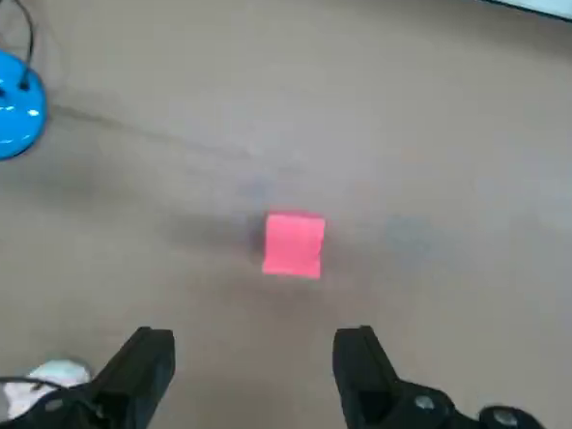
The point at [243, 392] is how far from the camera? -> The camera is 52.5 centimeters from the point at [243, 392].
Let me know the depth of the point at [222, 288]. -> The depth is 51.1 centimeters.
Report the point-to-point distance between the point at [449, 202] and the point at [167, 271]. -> Best guess: 39.9 centimeters.
